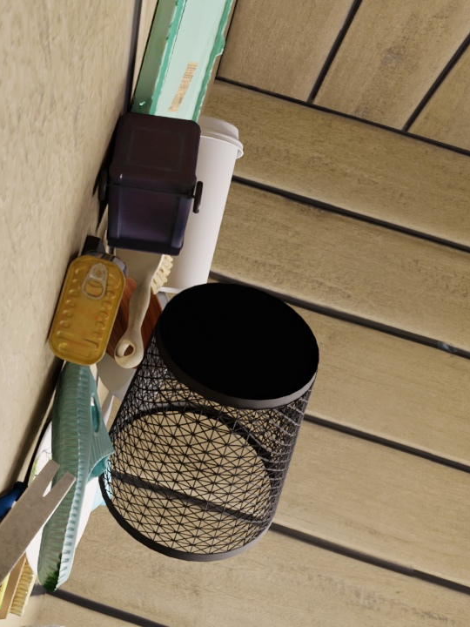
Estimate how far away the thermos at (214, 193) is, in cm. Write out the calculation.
Edge pixels: (216, 118), (176, 293)
Real size across the view ≈ 23.9 cm
Apparent size = sqrt((216 - 176)^2 + (293 - 118)^2) = 180 px
Focal length ≈ 800 px
Depth = focal length * real size / apparent size = 800 * 23.9 / 180 = 106.2 cm
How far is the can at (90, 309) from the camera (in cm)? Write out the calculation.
Edge pixels: (100, 253), (68, 362)
Real size across the view ≈ 10.6 cm
Apparent size = sqrt((100 - 68)^2 + (362 - 253)^2) = 114 px
Depth = focal length * real size / apparent size = 800 * 10.6 / 114 = 74.4 cm
